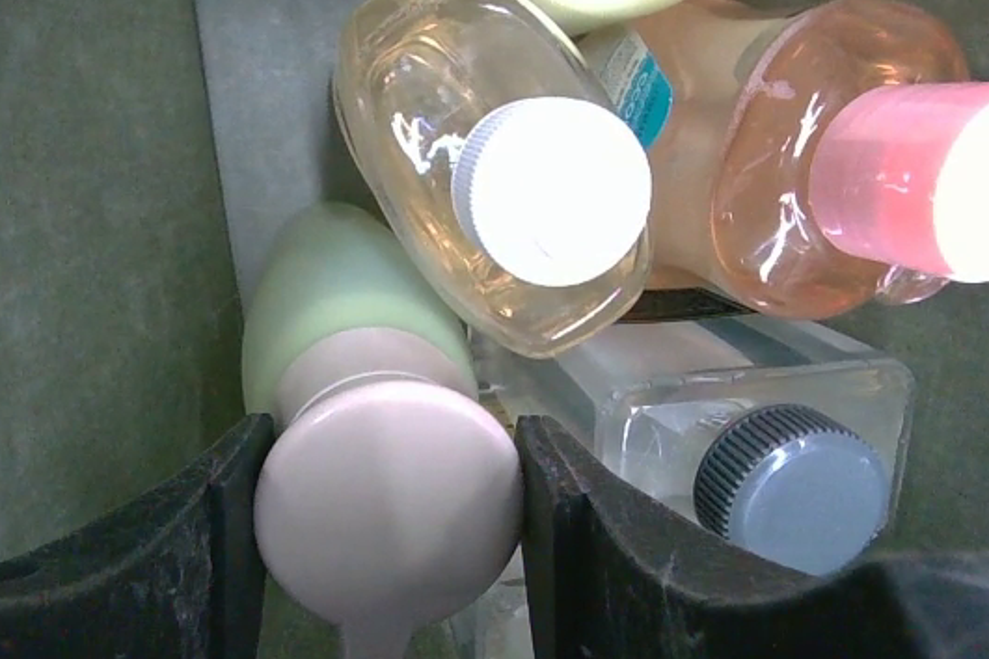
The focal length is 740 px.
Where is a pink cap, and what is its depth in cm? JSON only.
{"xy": [921, 164], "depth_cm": 10.6}
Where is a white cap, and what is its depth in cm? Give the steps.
Pixel: (552, 172)
Edges: (488, 252), (620, 121)
Span in the image = √((620 - 488)² + (252 - 121)²) = 186 px
Physical span ≈ 2.9 cm
Distance from the camera = focal length × physical span / span in the image = 740 × 2.9 / 186 = 11.5 cm
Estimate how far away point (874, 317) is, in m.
0.17
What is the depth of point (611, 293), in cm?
16.0
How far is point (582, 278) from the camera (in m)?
0.12
